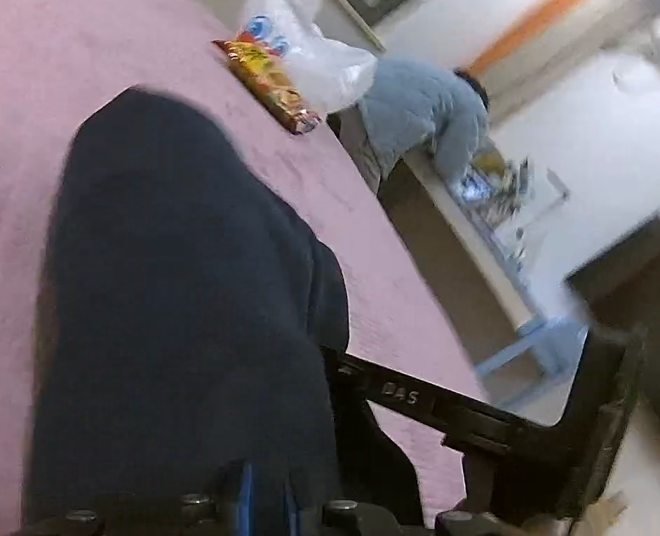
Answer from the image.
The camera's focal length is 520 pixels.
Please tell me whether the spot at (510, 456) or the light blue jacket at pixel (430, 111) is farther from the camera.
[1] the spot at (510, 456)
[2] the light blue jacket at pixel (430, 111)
[2] the light blue jacket at pixel (430, 111)

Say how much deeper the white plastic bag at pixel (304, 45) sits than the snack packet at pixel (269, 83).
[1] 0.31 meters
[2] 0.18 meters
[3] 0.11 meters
[1] 0.31 meters

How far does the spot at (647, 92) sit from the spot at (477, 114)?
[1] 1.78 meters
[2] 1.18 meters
[2] 1.18 meters

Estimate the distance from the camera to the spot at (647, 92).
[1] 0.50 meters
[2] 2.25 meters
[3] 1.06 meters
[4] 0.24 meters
[2] 2.25 meters

